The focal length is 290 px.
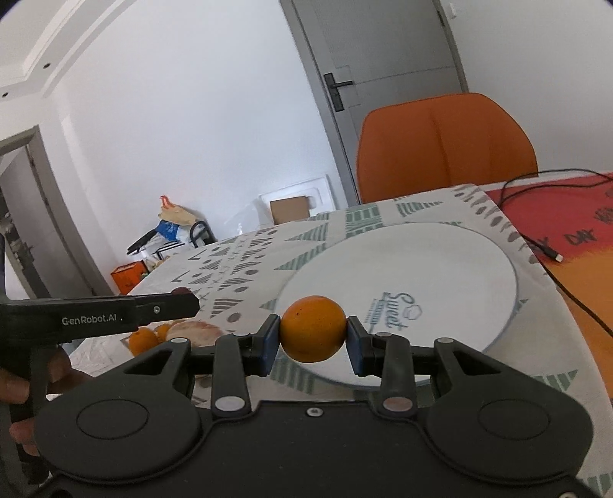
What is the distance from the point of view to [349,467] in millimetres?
39

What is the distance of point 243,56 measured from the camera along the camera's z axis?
136.6 centimetres

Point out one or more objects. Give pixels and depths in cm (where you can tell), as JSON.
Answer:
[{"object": "pale fruit", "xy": [193, 329], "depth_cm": 26.7}, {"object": "black cable", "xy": [543, 248]}, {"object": "white plate", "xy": [421, 268], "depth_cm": 26.9}]

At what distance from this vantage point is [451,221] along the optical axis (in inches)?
13.53

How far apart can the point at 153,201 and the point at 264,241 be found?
74.11 inches

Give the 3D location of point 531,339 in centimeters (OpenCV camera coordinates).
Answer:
(15.9, 6.4, 15.9)

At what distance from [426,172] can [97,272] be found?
2.788m

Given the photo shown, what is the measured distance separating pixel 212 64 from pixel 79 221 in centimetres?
184.7

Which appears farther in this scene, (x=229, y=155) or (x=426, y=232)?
(x=229, y=155)

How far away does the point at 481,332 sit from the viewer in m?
0.162

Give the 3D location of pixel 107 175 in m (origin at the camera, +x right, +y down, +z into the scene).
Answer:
(-1.740, -0.650, 1.870)

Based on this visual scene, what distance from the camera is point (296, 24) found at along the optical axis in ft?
4.020

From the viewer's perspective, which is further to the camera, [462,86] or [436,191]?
[462,86]

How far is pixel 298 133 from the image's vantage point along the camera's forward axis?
61.83 inches

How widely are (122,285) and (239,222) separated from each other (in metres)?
1.514

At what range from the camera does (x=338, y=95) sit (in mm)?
1425

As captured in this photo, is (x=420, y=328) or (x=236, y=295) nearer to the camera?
(x=420, y=328)

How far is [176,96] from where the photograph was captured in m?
1.523
